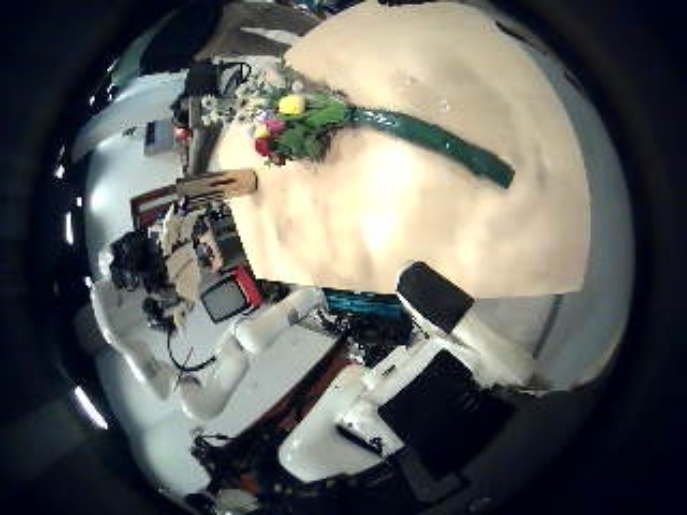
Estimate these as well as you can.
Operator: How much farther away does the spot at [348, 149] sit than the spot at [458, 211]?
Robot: 0.076 m
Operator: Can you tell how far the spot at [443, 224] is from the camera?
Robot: 0.258 m
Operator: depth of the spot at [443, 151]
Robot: 0.191 m
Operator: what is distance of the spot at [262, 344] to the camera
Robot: 0.421 m
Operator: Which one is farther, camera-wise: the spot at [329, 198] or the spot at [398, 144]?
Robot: the spot at [329, 198]
